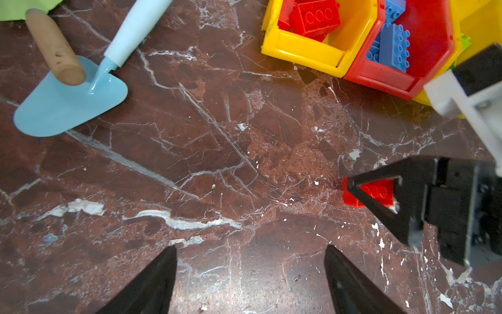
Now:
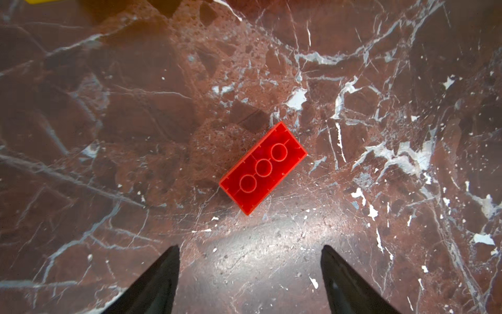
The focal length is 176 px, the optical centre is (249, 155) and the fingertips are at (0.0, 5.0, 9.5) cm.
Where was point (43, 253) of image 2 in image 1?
[189, 169]
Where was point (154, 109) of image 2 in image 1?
[282, 122]
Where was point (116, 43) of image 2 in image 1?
[276, 82]
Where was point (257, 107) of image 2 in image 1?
[333, 148]
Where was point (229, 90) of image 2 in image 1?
[322, 132]
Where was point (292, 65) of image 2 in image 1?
[356, 135]
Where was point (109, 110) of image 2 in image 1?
[260, 111]
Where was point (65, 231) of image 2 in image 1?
[208, 162]
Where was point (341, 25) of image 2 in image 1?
[384, 128]
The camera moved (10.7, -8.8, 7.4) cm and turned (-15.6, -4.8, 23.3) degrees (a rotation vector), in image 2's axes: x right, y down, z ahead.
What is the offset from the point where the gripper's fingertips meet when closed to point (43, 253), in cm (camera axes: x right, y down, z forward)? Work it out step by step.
Match in image 1: (189, 169)
Lens distortion: small
With the camera's turn undone = (189, 169) rotated by (15.6, 4.8, -23.3) degrees = (205, 142)
Parallax in x = 205 - 43 = 162 px
Pixels from centre = 205 - 249 = -44 px
Depth = (focal length × move right - pixels from centre × move ahead) / parallax = (176 × 10.7 - (-44) × 7.4) / 162 = (1883.2 - (-325.6)) / 162 = 2208.8 / 162 = 13.6 cm
Right of the camera ≈ -16.0 cm
Down from the camera ≈ 7.1 cm
Offset = (right, down, depth) - fingertips = (-16.0, 7.1, 13.6) - (0.0, 5.0, 9.5) = (-16.0, 2.1, 4.1) cm
Would closing now pinch that exact spot? no
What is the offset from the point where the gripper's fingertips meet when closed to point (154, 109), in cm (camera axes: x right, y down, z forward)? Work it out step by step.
Match in image 1: (282, 122)
Lens distortion: small
With the camera's turn undone = (282, 122) rotated by (15.6, 4.8, -23.3) degrees = (273, 53)
Parallax in x = 273 - 154 = 119 px
Pixels from centre = 273 - 249 = 24 px
Depth = (focal length × move right - pixels from centre × move ahead) / parallax = (176 × 10.7 - 24 × 7.4) / 119 = (1883.2 - 177.6) / 119 = 1705.6 / 119 = 14.3 cm
Right of the camera ≈ -7.8 cm
Down from the camera ≈ -3.5 cm
Offset = (right, down, depth) - fingertips = (-7.8, -3.5, 14.3) - (0.0, 5.0, 9.5) = (-7.8, -8.5, 4.8) cm
Would closing now pinch that exact spot? no
